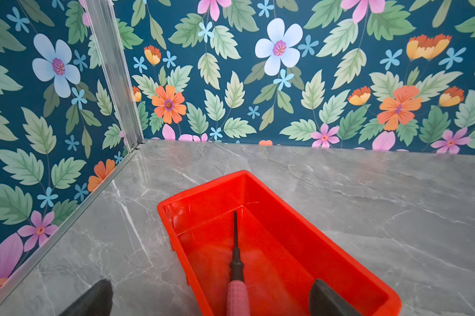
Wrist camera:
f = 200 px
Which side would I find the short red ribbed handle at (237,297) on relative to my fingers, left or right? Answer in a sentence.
To reach the short red ribbed handle at (237,297), the hand has to go right.
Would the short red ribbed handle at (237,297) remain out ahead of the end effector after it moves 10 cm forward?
No
